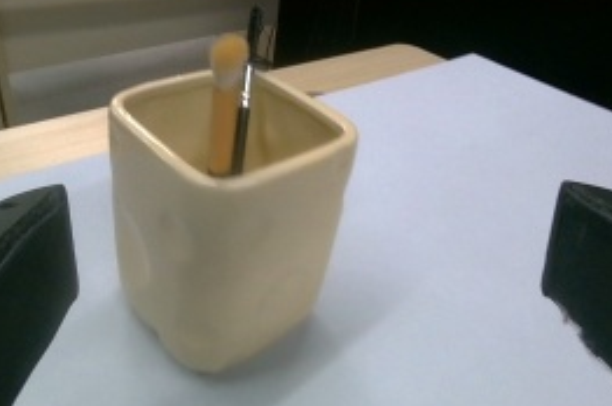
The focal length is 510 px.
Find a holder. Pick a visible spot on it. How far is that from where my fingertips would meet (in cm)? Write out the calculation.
Where the fingertips would meet: at (303, 203), depth ≈ 11.4 cm
Holder: at (230, 227), depth ≈ 17.4 cm
Ahead = object depth − fingertip depth = 17.4 − 11.4 = 6.0 cm
Right of the fingertips ≈ -2.0 cm
Down from the fingertips ≈ 1.2 cm
Total distance = √(ahead² + right² + down²) = √(6.0² + (-2.0)² + 1.2²) = 6.4 cm
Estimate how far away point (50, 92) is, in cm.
164.9
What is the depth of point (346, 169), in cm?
20.5
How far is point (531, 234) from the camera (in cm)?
34.3
